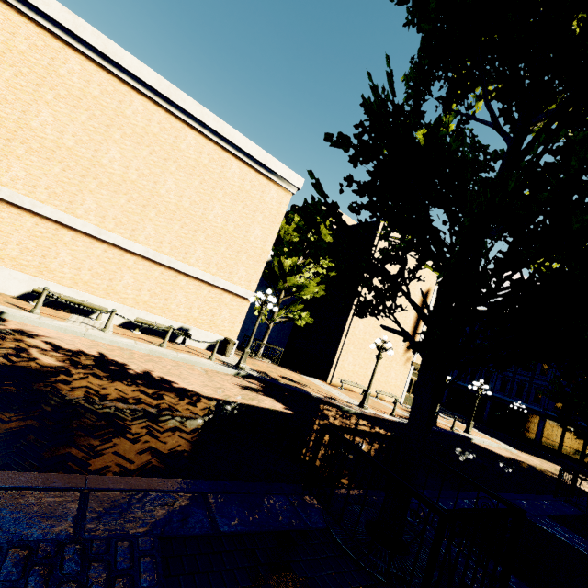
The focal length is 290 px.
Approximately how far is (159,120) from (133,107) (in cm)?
101

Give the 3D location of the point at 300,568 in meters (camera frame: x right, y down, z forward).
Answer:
(0.07, 2.81, 3.01)

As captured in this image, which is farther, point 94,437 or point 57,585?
point 94,437

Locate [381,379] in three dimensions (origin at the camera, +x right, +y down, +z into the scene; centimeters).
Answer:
(637, 624, 2136)

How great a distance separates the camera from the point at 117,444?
13.8ft

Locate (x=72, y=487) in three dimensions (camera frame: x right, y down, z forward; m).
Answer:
(-2.20, 1.92, 2.92)

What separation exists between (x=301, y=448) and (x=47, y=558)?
506 cm

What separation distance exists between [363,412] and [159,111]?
15.9 m

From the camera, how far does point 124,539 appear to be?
2570mm

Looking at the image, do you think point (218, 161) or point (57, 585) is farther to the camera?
point (218, 161)

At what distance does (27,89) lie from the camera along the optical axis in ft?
34.7

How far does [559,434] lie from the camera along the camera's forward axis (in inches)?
1123

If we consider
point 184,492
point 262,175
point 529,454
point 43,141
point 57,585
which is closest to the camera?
point 57,585

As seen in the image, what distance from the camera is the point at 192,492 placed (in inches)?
138

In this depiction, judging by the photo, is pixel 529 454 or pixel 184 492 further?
pixel 529 454

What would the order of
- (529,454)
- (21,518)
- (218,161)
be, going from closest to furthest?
(21,518) < (218,161) < (529,454)

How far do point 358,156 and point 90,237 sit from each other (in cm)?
1193

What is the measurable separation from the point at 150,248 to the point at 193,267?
199 centimetres

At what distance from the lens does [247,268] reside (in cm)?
1538

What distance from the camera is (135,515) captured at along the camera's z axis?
2869 mm

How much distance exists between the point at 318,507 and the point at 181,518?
2.02 m

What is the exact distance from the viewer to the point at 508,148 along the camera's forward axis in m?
4.00

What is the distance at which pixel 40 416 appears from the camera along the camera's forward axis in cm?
418
